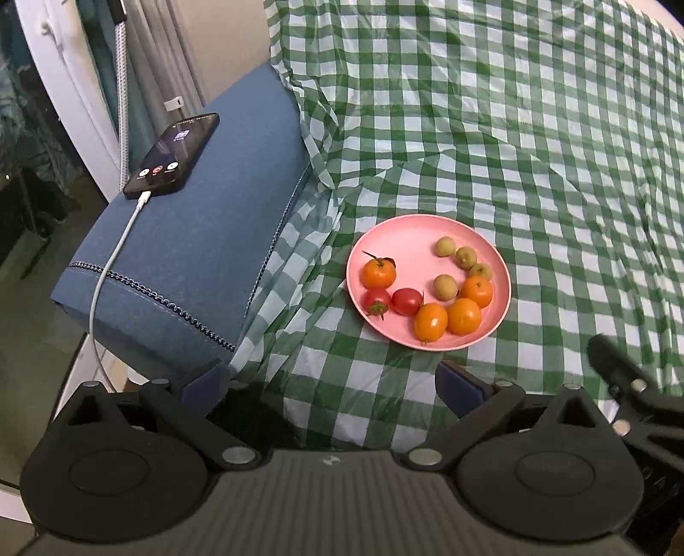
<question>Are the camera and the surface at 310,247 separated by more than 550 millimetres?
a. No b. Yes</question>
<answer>a. No</answer>
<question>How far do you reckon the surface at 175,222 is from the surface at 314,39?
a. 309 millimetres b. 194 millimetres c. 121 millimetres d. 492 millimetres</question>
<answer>d. 492 millimetres</answer>
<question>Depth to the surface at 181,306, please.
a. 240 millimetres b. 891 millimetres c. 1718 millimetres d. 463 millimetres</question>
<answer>a. 240 millimetres</answer>
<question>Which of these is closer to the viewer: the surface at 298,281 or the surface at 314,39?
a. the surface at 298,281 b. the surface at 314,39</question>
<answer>a. the surface at 298,281</answer>
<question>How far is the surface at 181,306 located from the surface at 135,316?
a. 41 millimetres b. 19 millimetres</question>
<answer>a. 41 millimetres</answer>
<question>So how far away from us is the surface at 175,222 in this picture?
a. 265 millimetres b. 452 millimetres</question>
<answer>a. 265 millimetres</answer>
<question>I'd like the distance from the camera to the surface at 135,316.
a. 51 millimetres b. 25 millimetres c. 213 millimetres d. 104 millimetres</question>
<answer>c. 213 millimetres</answer>
